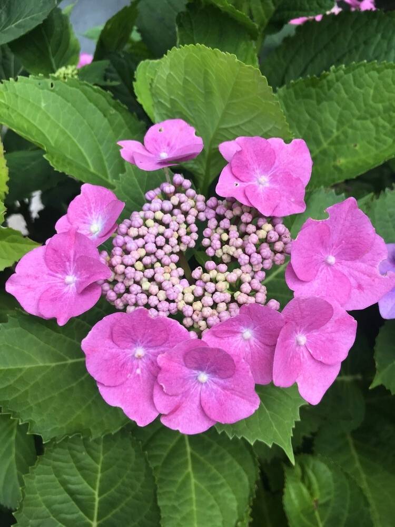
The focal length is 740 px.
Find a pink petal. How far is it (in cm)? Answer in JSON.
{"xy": [230, 395], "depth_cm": 28.0}
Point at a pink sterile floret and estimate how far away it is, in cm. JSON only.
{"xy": [130, 358], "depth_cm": 28.7}
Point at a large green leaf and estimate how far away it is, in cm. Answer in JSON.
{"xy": [215, 102], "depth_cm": 31.4}
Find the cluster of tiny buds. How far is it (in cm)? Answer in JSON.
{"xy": [179, 234], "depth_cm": 30.8}
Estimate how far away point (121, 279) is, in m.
0.295
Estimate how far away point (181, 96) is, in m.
0.323
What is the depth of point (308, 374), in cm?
28.3
